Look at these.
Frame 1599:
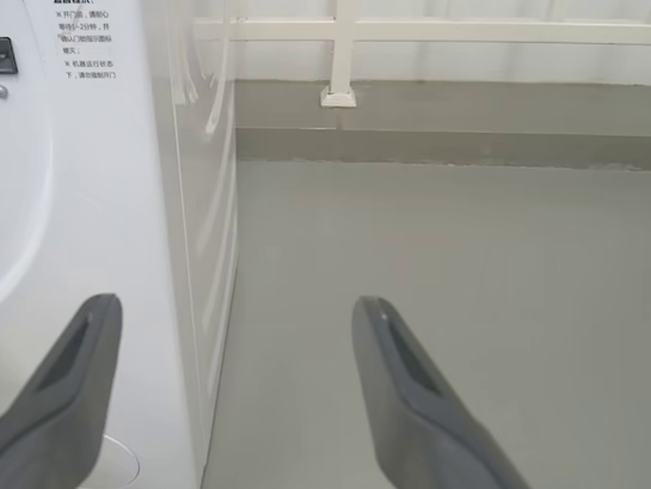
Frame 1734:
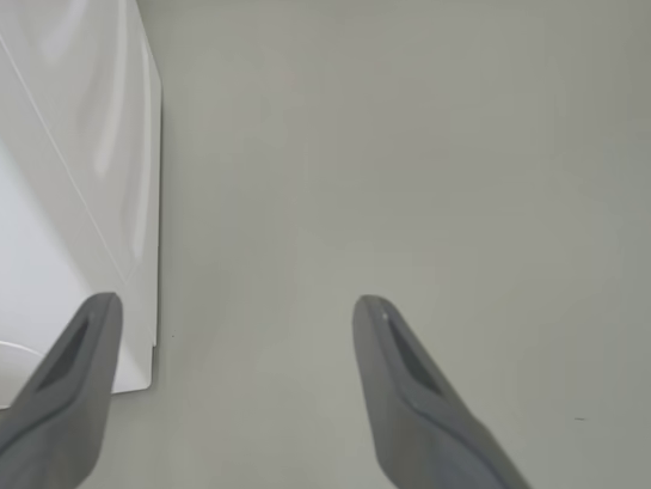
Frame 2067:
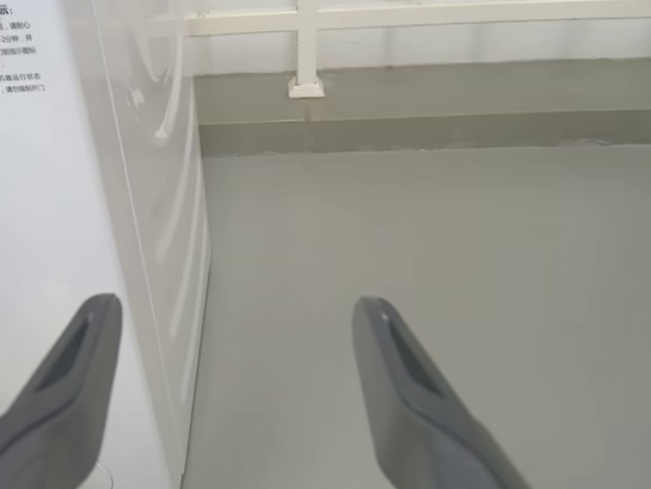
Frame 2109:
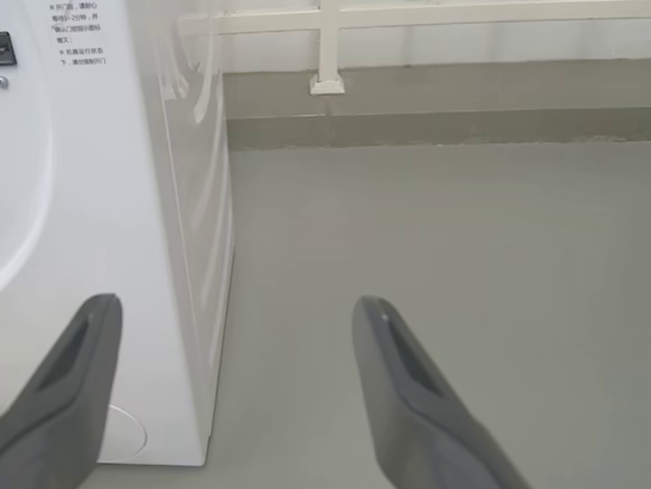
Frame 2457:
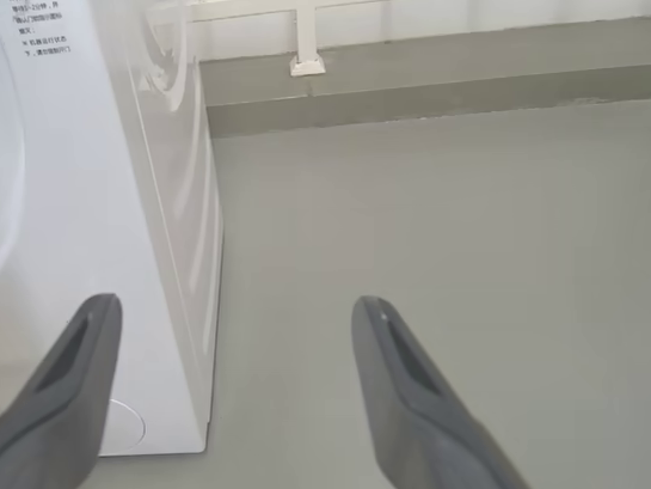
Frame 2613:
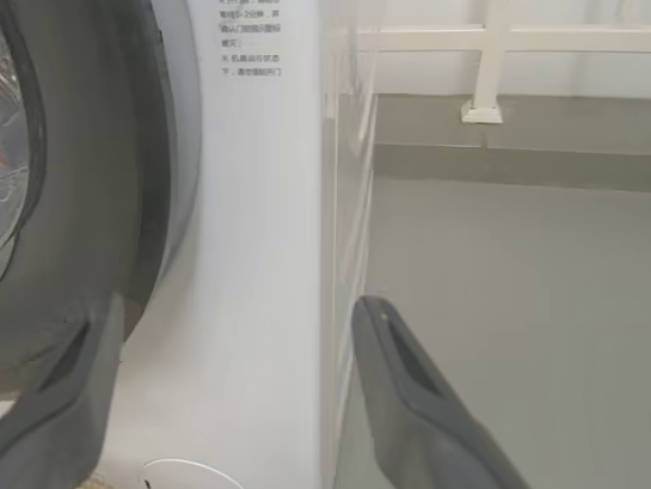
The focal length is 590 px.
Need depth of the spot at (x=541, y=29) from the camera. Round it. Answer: I'd say 116 cm.
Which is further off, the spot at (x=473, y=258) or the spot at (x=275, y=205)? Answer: My answer is the spot at (x=473, y=258).
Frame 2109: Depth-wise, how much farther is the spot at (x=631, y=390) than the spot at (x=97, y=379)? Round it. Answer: About 68 cm further away.
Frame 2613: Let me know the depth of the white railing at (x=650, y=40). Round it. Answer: 113 cm, roughly.
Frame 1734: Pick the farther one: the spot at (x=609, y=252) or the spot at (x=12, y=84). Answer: The spot at (x=609, y=252) sits farther back.
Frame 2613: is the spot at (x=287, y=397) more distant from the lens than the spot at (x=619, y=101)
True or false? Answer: False
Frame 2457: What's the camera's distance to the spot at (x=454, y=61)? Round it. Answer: The camera is 132 cm from the spot at (x=454, y=61).
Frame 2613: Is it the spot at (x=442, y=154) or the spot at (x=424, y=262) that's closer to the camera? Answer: The spot at (x=424, y=262) is closest.
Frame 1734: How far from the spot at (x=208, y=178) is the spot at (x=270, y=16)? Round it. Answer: About 34 cm, straight-line.
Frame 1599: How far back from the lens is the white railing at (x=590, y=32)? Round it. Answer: Maybe 126 cm.
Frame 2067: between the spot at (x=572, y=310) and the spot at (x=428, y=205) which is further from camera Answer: The spot at (x=428, y=205) sits farther back.
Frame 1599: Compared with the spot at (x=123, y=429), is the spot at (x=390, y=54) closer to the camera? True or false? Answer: False
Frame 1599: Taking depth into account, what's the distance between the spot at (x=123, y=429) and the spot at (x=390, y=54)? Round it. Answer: The distance is about 113 cm.
